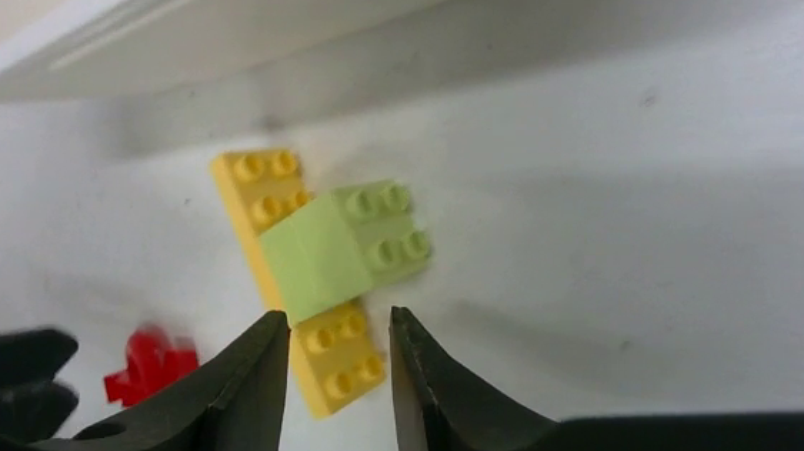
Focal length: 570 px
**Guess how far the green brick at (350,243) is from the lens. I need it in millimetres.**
162 mm.

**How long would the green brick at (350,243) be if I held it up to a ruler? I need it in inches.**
1.9 in.

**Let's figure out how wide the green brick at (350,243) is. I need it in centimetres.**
3.1 cm.

